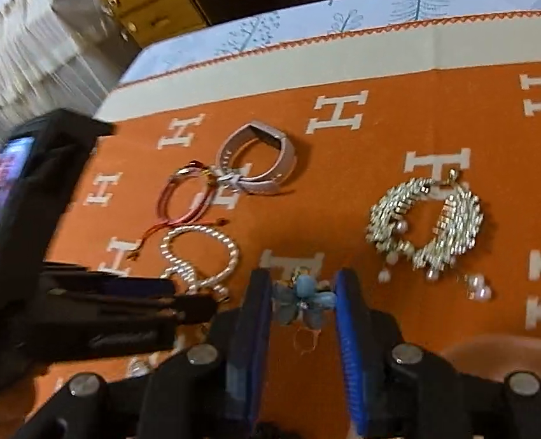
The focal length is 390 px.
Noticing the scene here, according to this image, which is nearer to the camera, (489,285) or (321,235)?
(489,285)

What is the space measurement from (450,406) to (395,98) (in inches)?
10.49

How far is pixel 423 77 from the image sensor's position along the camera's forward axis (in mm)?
283

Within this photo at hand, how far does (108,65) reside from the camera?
4.339 ft

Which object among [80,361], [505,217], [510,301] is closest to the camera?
[80,361]

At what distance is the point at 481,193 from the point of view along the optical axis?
0.710ft

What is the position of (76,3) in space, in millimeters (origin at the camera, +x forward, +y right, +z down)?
(1139, -733, -762)

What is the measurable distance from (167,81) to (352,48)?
25.3cm

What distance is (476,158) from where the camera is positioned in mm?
229

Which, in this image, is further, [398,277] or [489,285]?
[398,277]

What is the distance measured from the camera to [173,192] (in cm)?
35.0

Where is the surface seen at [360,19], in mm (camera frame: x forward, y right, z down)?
(364, 93, -210)

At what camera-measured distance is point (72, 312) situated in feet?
0.496

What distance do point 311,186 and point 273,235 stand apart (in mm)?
46

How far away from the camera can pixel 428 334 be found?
0.636ft

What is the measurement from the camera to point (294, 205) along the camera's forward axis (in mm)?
280

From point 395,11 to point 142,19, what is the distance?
110.5cm

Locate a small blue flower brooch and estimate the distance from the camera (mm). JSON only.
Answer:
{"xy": [305, 301], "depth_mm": 130}
